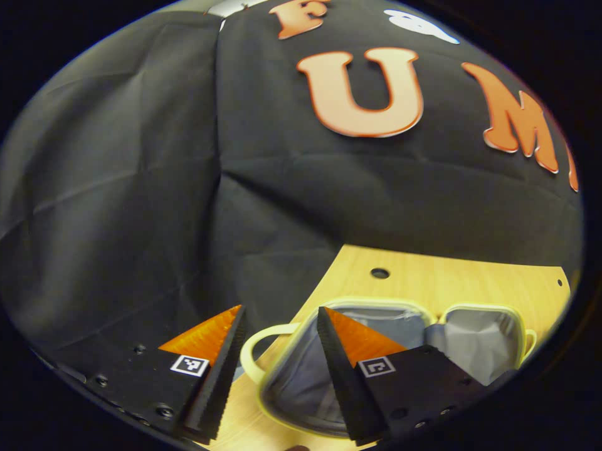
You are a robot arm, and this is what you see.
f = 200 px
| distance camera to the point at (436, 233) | 503 millimeters |
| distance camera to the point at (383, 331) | 277 millimeters |
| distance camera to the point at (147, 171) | 407 millimeters |
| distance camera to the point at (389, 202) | 520 millimeters |
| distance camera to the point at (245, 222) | 665 millimeters |
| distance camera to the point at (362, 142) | 465 millimeters |
